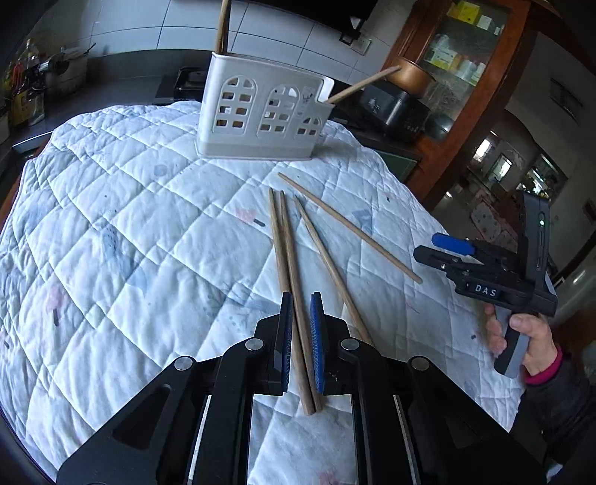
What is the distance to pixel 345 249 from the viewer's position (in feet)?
0.846

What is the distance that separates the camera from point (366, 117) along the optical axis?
0.917 metres

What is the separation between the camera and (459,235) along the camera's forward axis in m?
2.514

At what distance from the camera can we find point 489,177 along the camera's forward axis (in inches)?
163.96

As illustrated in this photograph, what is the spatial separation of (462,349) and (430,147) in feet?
3.410

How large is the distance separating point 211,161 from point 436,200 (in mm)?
1242

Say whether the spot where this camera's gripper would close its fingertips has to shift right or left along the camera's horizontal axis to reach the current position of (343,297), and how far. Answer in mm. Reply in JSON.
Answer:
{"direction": "right", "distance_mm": 40}

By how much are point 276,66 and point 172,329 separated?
0.951 feet

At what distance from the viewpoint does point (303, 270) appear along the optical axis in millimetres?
215

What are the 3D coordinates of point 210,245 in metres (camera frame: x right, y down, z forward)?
(-0.081, 0.004, 0.195)

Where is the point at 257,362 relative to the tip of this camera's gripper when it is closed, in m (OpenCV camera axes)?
(-0.014, 0.006, -0.061)

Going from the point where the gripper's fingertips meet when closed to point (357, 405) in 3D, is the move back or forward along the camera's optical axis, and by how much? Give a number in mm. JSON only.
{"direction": "back", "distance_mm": 80}

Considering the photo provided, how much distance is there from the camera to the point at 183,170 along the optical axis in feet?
0.819

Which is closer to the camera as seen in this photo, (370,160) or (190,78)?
(370,160)

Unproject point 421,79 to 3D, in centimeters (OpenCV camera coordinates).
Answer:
(52.1, -70.0, 70.7)

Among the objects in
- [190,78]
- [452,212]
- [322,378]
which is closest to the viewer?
[322,378]

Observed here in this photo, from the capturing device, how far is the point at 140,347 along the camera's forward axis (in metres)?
0.117

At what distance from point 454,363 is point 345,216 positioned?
237 millimetres

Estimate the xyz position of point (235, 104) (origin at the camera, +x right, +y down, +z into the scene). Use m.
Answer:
(-0.081, -0.171, 0.242)

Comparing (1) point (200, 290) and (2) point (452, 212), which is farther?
(2) point (452, 212)

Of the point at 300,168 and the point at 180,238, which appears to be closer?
the point at 180,238

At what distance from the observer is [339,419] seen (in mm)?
130

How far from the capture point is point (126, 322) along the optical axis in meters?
0.122

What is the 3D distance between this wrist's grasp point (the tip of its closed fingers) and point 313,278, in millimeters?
83

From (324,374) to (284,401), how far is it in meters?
0.096

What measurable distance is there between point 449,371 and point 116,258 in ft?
1.145

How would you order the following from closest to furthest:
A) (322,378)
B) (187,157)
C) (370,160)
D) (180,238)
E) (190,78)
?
(322,378)
(180,238)
(187,157)
(370,160)
(190,78)
